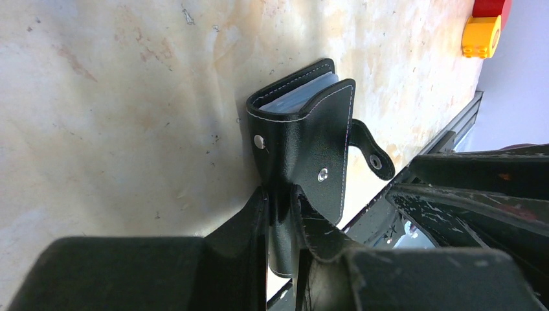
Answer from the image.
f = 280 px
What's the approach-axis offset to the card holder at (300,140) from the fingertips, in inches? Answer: approximately 0.2 in
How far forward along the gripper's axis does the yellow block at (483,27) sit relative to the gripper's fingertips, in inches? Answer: approximately 10.5 in
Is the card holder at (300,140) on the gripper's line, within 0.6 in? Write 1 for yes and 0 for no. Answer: 0
